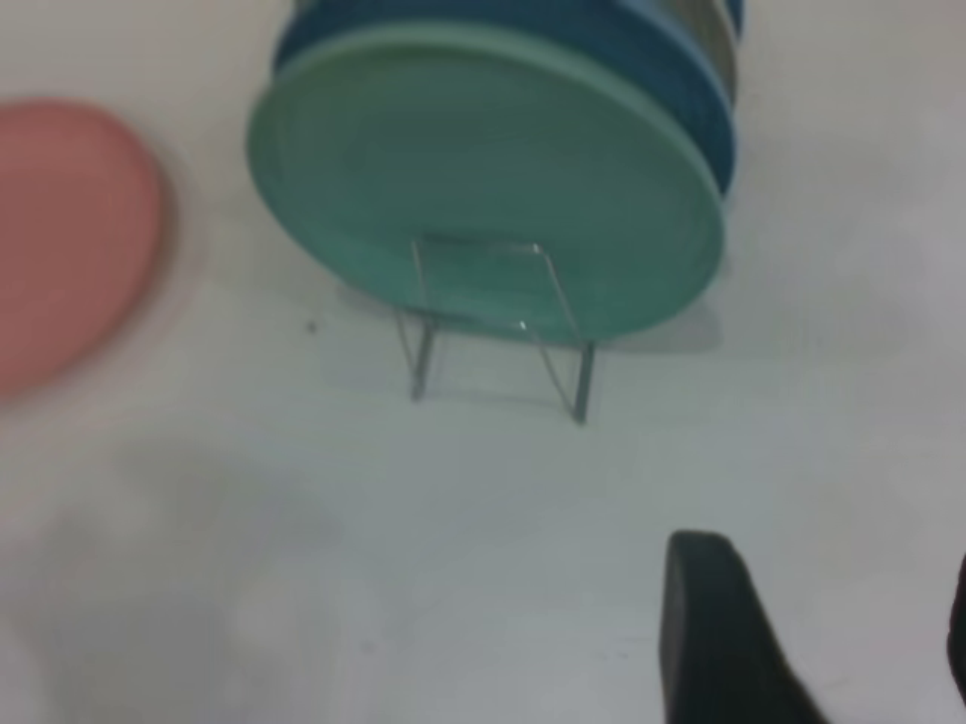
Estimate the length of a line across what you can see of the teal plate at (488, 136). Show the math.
Physical span ~ 18.5 cm
Edges: (252, 122), (722, 229)
Apparent span = sqrt((722 - 252)**2 + (229 - 122)**2) = 482 px
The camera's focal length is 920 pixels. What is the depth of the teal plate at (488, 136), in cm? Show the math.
Distance from the camera = focal length * physical span / apparent span = 920 * 18.5 / 482 = 35.3 cm
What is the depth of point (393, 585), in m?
0.429
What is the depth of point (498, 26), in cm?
30.6
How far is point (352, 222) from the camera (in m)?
0.419
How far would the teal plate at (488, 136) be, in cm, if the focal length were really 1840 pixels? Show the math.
Distance from the camera = focal length * physical span / apparent span = 1840 * 18.5 / 482 = 70.6 cm
